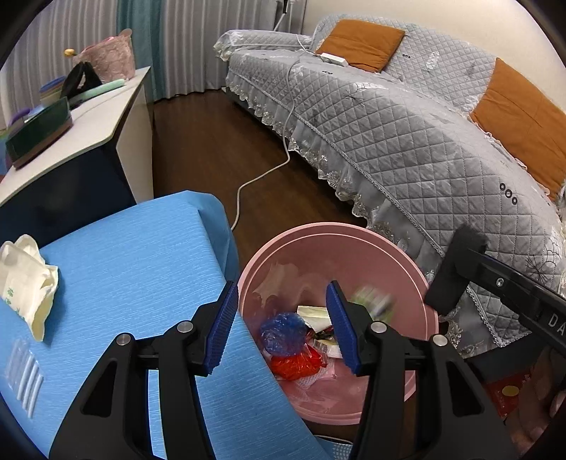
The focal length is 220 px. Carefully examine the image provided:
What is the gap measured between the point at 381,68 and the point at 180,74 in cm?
161.1

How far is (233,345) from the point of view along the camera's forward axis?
5.93 inches

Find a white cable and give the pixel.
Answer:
(262, 173)

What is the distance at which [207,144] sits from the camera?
3.179ft

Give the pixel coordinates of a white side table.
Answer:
(88, 120)

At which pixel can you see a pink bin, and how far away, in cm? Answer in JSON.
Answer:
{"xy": [354, 244], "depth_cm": 30.3}

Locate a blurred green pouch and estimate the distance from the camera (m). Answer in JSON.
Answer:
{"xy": [371, 301], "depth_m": 0.325}

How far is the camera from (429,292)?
12.8 cm

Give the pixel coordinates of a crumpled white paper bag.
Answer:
(25, 280)

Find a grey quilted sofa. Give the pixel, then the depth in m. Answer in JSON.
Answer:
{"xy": [407, 134], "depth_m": 0.387}

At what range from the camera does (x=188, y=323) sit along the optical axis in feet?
0.249

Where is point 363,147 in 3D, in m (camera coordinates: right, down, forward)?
(0.209, -0.217, 0.514)

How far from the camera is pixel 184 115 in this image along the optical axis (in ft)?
4.061

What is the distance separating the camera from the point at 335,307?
3.93 inches

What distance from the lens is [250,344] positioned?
153 mm

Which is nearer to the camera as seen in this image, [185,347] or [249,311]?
[185,347]

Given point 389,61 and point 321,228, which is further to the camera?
point 389,61

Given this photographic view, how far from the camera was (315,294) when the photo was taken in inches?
15.74

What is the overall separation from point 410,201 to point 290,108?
0.561 m

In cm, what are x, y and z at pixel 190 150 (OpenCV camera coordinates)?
(-43.9, -37.7, 91.7)

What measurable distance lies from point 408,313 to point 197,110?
1.616 m

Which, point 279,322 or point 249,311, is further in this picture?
point 279,322

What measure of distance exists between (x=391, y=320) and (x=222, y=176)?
0.737 metres
